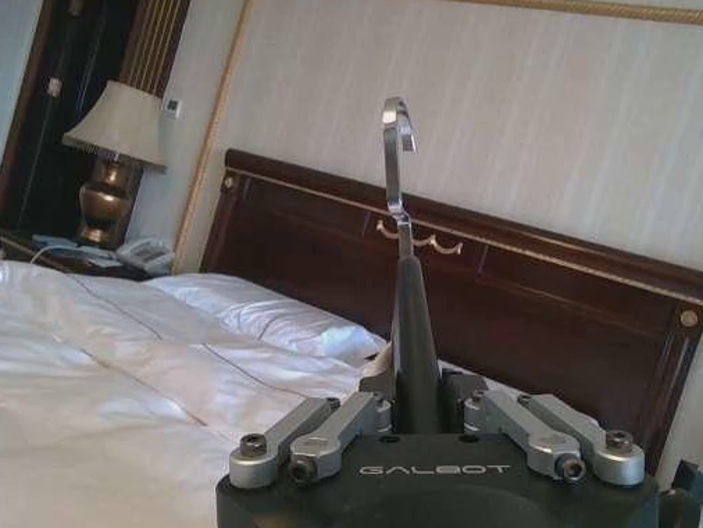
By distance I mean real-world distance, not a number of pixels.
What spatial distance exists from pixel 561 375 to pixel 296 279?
1.085 m

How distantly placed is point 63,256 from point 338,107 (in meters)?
1.246

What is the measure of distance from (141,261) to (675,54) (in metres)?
2.154

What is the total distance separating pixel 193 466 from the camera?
87.7cm

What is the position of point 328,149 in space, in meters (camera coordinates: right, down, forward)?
(-0.093, -0.477, 2.285)

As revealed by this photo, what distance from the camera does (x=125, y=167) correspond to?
2.577 metres

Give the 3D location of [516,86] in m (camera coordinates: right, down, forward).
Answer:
(0.595, -0.640, 1.934)

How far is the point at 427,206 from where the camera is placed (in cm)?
199.8

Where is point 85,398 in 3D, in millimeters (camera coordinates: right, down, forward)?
(-466, 236, 992)

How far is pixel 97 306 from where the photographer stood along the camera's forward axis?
1.414 metres

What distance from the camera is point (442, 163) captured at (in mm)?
2043

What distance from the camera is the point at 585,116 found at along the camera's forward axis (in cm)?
181.5

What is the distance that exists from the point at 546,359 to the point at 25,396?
4.759 ft

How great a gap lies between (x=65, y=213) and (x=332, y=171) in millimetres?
2207

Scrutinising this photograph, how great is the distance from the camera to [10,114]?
11.133 feet

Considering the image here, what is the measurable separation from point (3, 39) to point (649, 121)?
3439mm

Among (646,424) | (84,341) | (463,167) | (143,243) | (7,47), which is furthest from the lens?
(7,47)

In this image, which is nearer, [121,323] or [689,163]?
[121,323]

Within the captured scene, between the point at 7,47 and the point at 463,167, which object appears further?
the point at 7,47

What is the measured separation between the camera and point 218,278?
7.074ft

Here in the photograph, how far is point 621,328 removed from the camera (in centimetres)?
167.1

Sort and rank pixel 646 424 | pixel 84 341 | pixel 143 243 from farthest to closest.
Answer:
pixel 143 243
pixel 646 424
pixel 84 341

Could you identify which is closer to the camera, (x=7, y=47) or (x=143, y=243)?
(x=143, y=243)
